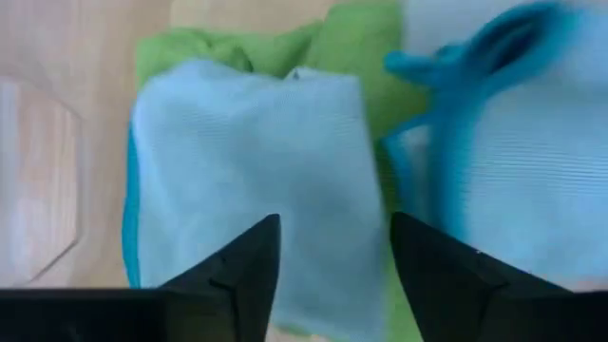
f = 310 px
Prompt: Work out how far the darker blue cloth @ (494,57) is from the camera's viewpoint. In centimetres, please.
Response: 9.0 centimetres

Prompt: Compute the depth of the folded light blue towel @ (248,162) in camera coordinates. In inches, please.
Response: 4.4 inches

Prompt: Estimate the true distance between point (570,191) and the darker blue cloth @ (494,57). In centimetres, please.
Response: 4.8 centimetres

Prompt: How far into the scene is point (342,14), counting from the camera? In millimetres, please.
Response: 122 millimetres

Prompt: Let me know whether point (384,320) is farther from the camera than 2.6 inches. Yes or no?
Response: yes

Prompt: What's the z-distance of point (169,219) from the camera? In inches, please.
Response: 4.8 inches

